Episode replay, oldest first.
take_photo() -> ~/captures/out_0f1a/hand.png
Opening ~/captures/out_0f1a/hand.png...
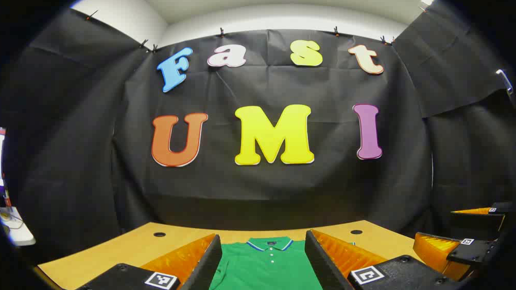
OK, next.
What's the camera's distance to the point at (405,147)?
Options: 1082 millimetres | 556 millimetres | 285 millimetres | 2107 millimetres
556 millimetres
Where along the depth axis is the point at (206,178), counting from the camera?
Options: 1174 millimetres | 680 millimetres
680 millimetres
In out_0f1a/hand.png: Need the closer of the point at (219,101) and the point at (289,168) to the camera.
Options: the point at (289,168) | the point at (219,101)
the point at (289,168)
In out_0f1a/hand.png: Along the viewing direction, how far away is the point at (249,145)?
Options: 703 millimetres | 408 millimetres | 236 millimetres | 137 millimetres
703 millimetres
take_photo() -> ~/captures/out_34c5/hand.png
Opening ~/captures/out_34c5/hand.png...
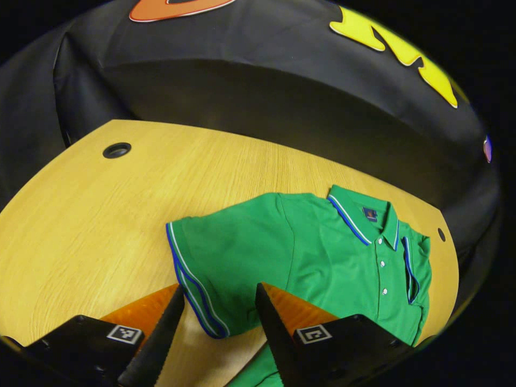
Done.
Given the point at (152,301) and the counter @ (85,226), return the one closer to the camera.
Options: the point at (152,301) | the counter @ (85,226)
the point at (152,301)
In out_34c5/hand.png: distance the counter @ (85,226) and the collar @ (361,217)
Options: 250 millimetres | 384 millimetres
384 millimetres
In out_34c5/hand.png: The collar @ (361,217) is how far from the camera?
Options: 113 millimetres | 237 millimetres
237 millimetres
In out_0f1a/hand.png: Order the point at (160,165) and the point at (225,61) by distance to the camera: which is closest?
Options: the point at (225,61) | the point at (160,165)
the point at (160,165)
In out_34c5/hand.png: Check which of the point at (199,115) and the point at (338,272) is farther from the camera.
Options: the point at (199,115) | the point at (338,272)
the point at (199,115)
